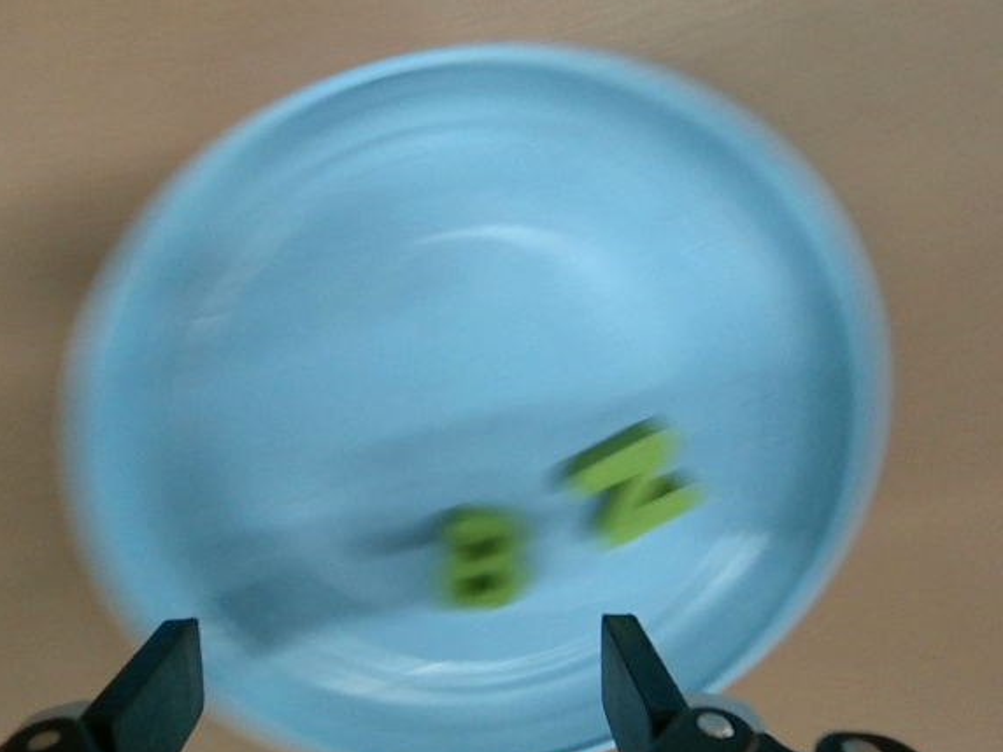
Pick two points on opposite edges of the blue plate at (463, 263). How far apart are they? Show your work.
Actual size ≈ 23.2 cm
Opposite edges: (111, 600), (841, 214)
Apparent size = √((841 − 111)² + (600 − 214)²) = 826 px
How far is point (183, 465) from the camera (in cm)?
17.4
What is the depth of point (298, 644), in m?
0.20
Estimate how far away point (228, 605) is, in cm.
18.6
